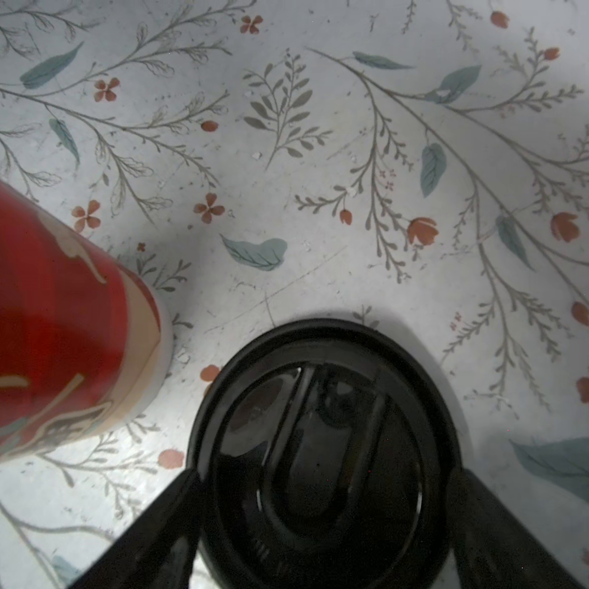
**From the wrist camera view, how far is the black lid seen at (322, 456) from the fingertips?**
0.8 in.

